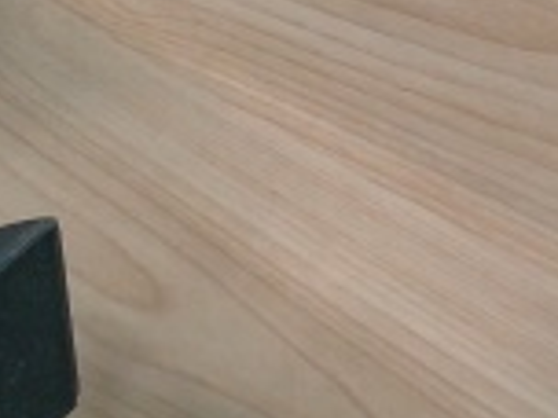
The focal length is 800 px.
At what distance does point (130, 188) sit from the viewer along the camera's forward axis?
0.107 meters

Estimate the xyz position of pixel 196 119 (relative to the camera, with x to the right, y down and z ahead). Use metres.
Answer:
(-0.011, -0.013, 0.116)

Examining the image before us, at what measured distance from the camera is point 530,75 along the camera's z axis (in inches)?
5.15

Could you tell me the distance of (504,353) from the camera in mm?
95

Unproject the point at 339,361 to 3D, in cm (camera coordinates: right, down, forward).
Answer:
(0.7, 1.8, 9.3)

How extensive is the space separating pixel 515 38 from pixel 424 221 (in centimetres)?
4.9

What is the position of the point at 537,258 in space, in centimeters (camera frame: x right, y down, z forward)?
(3.5, 0.7, 10.5)

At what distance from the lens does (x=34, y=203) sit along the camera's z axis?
0.341ft

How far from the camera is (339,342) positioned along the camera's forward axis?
0.310ft

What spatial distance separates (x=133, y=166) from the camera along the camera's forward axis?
0.109 meters

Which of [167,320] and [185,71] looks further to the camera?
[185,71]

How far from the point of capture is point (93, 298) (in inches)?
3.76

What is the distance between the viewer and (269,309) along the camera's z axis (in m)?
0.097

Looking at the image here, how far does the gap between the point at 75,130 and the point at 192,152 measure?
0.053 feet

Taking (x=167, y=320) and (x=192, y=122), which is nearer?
(x=167, y=320)

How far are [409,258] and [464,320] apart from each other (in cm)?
1.1

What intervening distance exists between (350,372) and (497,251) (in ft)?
0.093

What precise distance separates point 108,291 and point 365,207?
0.115 feet

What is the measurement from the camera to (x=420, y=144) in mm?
117

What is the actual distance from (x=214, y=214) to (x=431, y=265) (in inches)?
1.14
